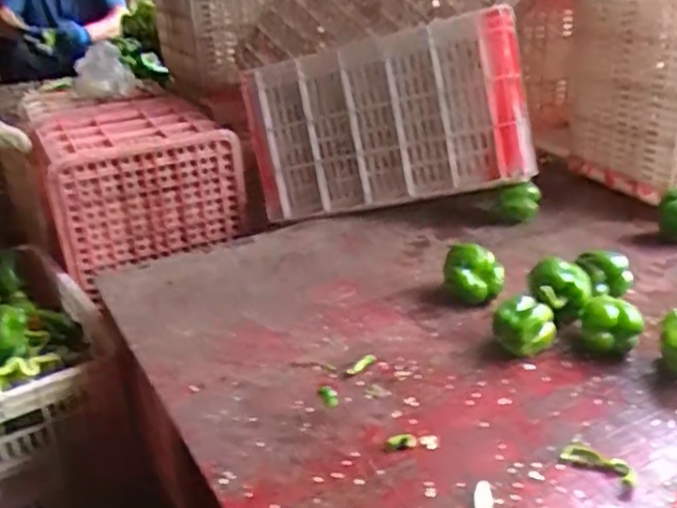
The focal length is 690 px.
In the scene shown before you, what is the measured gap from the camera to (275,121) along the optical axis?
1233mm

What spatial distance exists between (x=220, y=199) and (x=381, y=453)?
81.4cm

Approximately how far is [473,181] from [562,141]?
0.291 metres

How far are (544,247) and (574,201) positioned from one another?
0.274m

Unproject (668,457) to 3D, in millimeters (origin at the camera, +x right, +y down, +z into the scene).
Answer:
(332, 205, 697)

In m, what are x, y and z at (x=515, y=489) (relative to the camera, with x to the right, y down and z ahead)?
(0.169, 0.225, 0.662)

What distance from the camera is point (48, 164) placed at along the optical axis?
1.429 m

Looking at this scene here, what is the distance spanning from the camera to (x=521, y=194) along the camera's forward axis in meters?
1.198

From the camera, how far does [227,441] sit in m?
0.754

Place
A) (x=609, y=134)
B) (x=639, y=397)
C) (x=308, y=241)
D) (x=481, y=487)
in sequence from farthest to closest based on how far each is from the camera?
(x=609, y=134)
(x=308, y=241)
(x=639, y=397)
(x=481, y=487)

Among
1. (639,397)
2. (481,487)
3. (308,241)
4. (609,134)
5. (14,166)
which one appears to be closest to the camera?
(481,487)

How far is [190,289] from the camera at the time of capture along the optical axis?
114.3 cm

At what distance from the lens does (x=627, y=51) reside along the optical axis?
4.470 ft

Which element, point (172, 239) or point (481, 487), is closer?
point (481, 487)

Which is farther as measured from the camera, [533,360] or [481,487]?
[533,360]

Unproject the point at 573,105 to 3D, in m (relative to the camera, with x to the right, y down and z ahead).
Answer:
(0.482, -0.305, 1.423)

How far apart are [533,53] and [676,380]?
2.800ft

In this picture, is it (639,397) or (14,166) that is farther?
(14,166)

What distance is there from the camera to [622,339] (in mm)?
836

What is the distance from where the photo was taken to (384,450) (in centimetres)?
72.5

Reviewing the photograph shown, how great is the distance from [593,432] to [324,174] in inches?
29.56

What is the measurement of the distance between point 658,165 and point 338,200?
0.584 m

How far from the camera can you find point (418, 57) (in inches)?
46.87
